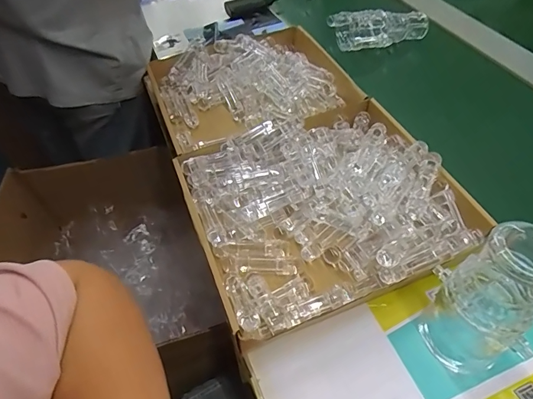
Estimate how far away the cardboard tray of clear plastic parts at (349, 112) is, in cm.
49.6
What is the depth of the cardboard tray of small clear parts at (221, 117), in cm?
66.5
